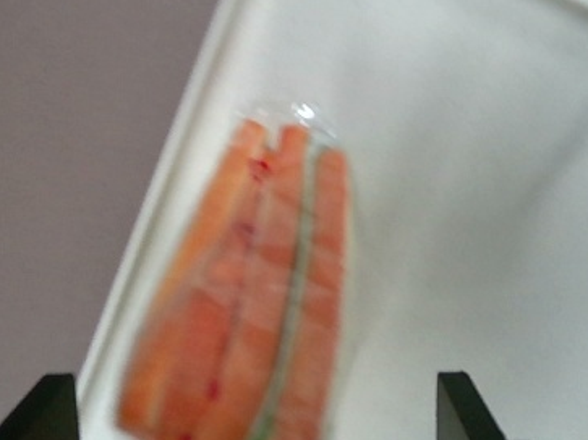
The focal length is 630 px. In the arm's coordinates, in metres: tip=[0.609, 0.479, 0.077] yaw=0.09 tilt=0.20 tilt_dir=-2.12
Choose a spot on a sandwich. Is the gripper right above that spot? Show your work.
Sandwich: pixel (251, 321)
Spot straight below the gripper: (291, 283)
Error right in the image ≈ -0.011 m
Error up in the image ≈ -0.009 m
Image right, in the arm's axes = (cos(yaw), sin(yaw)) = (cos(0.09), sin(0.09)) = (0.996, 0.090)
Image up, in the arm's axes = (-sin(yaw), cos(yaw)) = (-0.090, 0.996)
Move = error right × image right + error up × image up = -0.011 × (0.996, 0.090) + (-0.009) × (-0.090, 0.996) = (-0.010, -0.010) m
New position = tip + move = (0.609, 0.479) + (-0.010, -0.010) = (0.599, 0.469) m
Length of the move = √((-0.010)² + (-0.010)²) = 0.014 m
Lined up (within 0.02 m)? 0.014 < 0.02, so yes
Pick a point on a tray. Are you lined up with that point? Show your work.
Tray: pixel (553, 196)
Spot straight below the gripper: (291, 283)
Error right in the image ≈ 0.088 m
Error up in the image ≈ 0.021 m
Image right, in the arm's axes = (cos(yaw), sin(yaw)) = (cos(0.09), sin(0.09)) = (0.996, 0.090)
Image up, in the arm's axes = (-sin(yaw), cos(yaw)) = (-0.090, 0.996)
Move = error right × image right + error up × image up = 0.088 × (0.996, 0.090) + 0.021 × (-0.090, 0.996) = (0.086, 0.029) m
New position = tip + move = (0.609, 0.479) + (0.086, 0.029) = (0.695, 0.508) m
Length of the move = √(0.086² + 0.029²) = 0.091 m
Lined up (within 0.02 m)? 0.091 ≥ 0.02, so no
